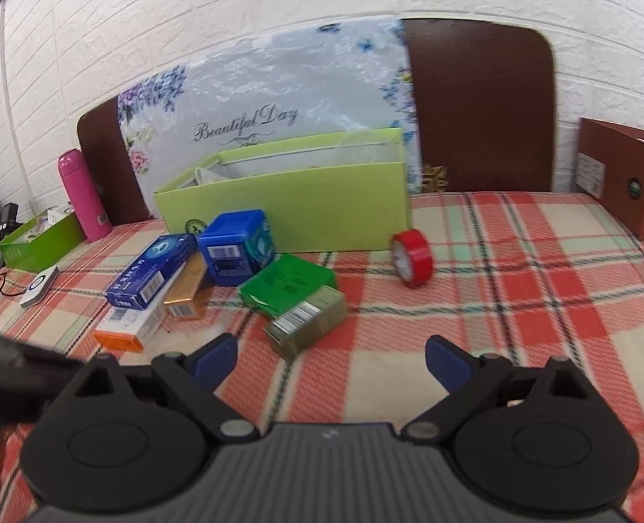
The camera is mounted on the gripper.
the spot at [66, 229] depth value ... 50.2 cm
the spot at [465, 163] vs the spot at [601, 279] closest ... the spot at [601, 279]
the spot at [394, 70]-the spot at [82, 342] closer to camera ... the spot at [82, 342]
